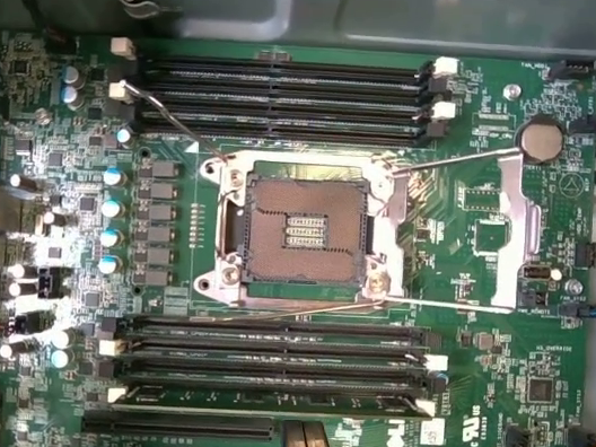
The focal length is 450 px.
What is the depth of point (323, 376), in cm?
21.4
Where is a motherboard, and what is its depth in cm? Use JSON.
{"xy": [206, 295], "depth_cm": 21.6}
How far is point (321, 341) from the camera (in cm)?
21.7
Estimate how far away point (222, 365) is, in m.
0.212
